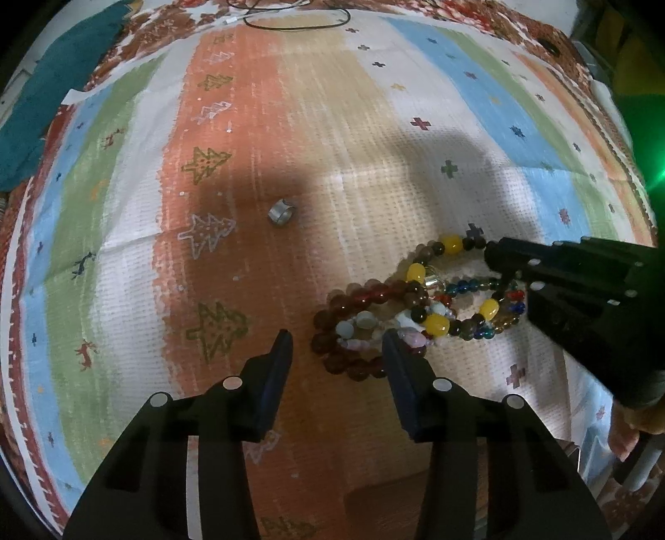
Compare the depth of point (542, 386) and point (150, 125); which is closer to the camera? point (542, 386)
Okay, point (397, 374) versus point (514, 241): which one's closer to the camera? point (397, 374)
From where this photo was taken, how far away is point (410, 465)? 12.7 cm
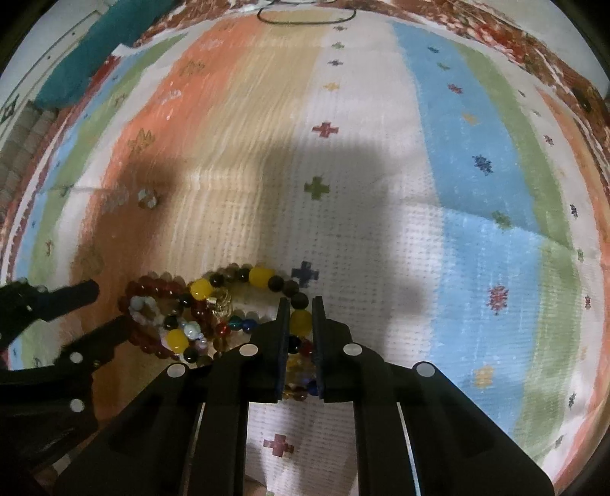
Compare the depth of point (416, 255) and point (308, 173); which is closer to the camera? point (416, 255)
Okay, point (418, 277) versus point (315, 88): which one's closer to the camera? point (418, 277)
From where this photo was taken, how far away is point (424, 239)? 13.6 cm
